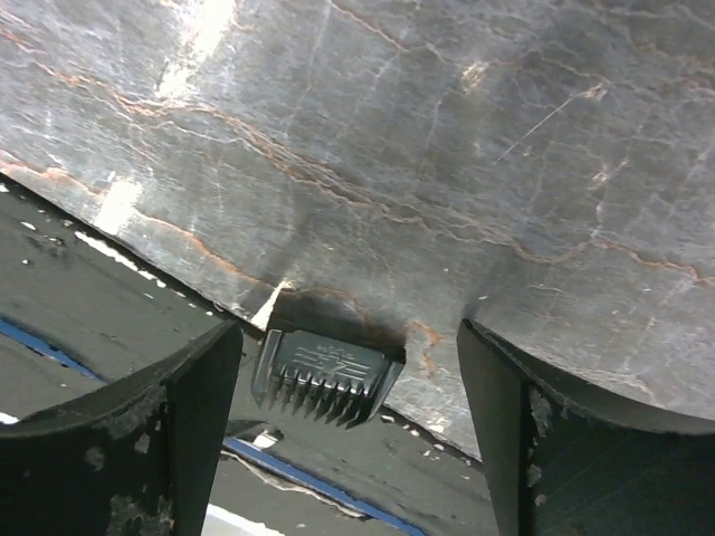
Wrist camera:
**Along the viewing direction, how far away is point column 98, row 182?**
5.1 inches

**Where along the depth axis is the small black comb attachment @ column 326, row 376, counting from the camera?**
5.8 inches

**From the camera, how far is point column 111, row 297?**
6.1 inches

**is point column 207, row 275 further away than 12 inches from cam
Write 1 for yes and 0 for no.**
0

